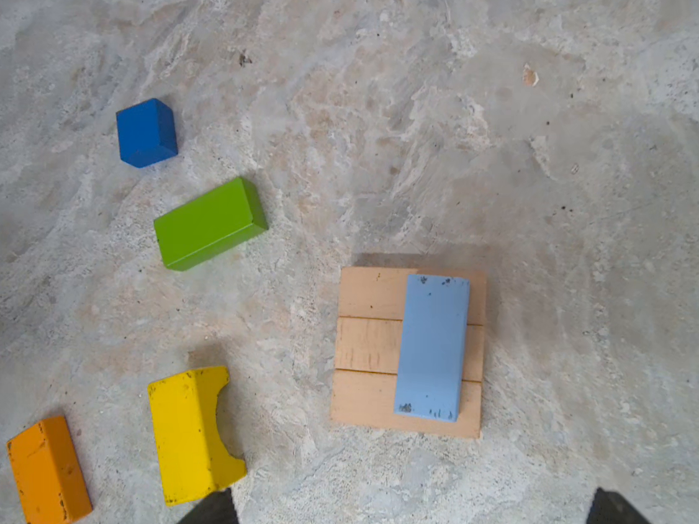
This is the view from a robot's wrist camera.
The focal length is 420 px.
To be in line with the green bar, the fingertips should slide 0.104 m left.
